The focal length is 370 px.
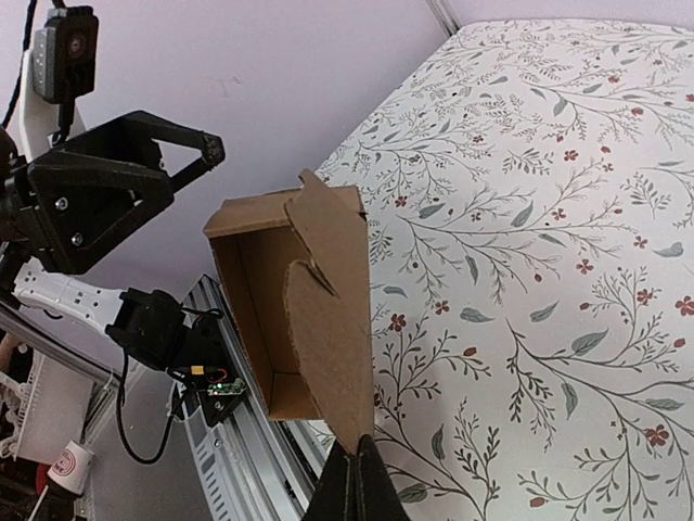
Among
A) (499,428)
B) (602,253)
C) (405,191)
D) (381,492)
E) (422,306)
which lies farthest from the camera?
(405,191)

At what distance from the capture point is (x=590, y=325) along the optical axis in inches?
9.22

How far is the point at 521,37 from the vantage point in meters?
0.505

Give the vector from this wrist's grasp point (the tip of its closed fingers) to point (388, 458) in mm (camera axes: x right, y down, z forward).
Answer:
(31, 110, 176)

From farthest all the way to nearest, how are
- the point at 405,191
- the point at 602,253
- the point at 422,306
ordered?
the point at 405,191, the point at 422,306, the point at 602,253

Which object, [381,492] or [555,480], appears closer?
[381,492]

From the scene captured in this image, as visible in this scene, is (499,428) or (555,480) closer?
(555,480)

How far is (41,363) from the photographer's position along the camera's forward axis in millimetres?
605

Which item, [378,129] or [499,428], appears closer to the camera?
[499,428]

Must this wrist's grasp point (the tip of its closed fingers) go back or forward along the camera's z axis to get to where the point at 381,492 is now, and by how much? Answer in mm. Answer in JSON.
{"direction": "back", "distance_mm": 28}

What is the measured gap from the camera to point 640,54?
328mm

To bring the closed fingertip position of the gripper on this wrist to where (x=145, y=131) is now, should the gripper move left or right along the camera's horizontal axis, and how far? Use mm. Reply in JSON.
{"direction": "left", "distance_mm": 128}

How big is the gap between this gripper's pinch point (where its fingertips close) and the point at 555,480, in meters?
0.192

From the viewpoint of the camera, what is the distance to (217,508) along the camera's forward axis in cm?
32.7

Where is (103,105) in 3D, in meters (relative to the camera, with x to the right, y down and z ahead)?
(-0.376, -0.233, 0.448)

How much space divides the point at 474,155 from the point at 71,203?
1.325 ft

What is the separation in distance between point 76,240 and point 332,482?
6.87 inches

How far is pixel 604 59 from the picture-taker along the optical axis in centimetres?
36.5

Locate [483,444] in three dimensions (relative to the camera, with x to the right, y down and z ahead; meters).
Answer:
(0.098, 0.136, 0.235)

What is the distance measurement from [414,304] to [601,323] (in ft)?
0.567

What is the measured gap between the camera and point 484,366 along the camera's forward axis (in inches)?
10.68

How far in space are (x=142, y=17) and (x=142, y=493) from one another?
2.332 ft

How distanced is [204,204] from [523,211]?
19.47 inches

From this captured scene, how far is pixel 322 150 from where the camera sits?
26.16 inches

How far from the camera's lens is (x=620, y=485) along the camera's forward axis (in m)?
0.159

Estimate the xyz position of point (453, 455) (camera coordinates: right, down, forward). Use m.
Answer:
(0.079, 0.147, 0.243)

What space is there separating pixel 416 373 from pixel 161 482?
15.51 inches
